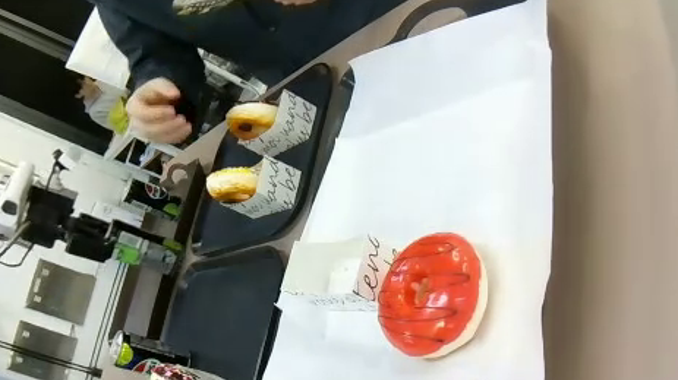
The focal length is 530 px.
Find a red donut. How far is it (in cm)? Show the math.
Position in the image: (435, 288)
Edge pixels: (432, 234), (432, 357)
Size in pixels = 357 − 234 = 123 px
True size ≈ 9.0 cm
Depth = focal length × true size / size in pixels = 530 × 9.0 / 123 = 38.8 cm
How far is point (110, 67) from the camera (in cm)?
297.0
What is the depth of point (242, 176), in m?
0.638
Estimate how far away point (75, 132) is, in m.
4.075
